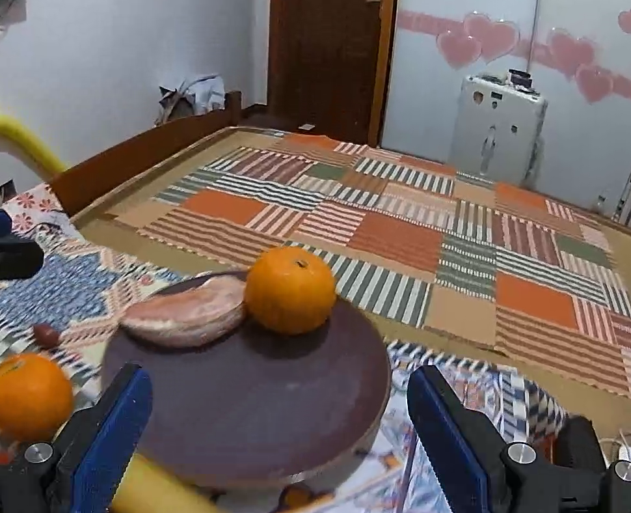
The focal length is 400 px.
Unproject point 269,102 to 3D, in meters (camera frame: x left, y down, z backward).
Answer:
(0.319, -1.131, -2.797)

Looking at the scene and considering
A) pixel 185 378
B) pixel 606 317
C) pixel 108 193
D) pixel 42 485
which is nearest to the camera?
pixel 42 485

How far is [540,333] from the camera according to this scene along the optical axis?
616 millimetres

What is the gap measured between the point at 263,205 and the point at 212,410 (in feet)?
2.27

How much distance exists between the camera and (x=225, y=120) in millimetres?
1337

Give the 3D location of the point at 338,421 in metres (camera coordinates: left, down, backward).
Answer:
(-0.015, 0.100, -0.231)

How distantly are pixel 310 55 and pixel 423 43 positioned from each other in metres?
0.99

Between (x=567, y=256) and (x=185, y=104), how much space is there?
1.73 metres

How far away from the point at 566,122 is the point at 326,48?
5.195 ft

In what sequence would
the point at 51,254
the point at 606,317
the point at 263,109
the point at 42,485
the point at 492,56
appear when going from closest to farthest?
the point at 42,485 → the point at 51,254 → the point at 606,317 → the point at 492,56 → the point at 263,109

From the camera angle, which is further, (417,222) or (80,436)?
(417,222)

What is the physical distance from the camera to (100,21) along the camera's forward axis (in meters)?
1.28

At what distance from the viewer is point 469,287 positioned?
706mm

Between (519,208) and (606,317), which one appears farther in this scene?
(519,208)

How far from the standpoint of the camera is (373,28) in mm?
2271

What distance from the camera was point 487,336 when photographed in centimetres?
60.2

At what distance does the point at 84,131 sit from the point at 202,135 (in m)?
0.62

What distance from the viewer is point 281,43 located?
2.53m

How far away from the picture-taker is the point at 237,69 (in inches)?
97.36

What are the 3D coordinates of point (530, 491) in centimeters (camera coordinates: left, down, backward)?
(-4.5, 4.7, -6.3)

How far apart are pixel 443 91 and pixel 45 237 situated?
1916 mm

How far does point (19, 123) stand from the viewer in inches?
42.08

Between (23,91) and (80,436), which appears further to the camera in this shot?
(23,91)
